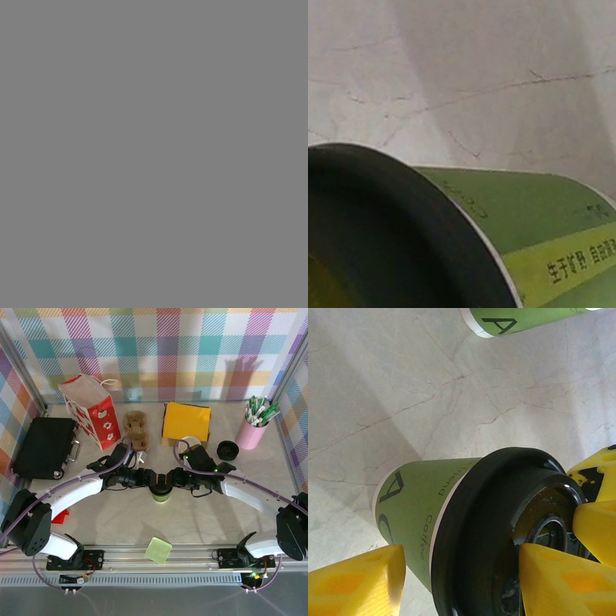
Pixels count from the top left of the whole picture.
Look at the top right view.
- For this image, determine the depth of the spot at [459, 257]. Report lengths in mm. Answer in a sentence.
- In this image, the depth of the spot at [459, 257] is roughly 93 mm.
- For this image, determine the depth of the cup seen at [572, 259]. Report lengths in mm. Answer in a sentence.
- In this image, the depth of the cup seen at [572, 259] is roughly 131 mm.
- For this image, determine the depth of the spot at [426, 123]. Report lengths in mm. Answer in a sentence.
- In this image, the depth of the spot at [426, 123] is roughly 236 mm.
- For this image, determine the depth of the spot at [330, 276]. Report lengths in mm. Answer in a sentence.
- In this image, the depth of the spot at [330, 276] is roughly 91 mm.
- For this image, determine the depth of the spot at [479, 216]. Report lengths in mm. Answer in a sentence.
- In this image, the depth of the spot at [479, 216] is roughly 110 mm.
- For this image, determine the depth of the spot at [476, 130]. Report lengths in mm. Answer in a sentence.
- In this image, the depth of the spot at [476, 130] is roughly 222 mm.
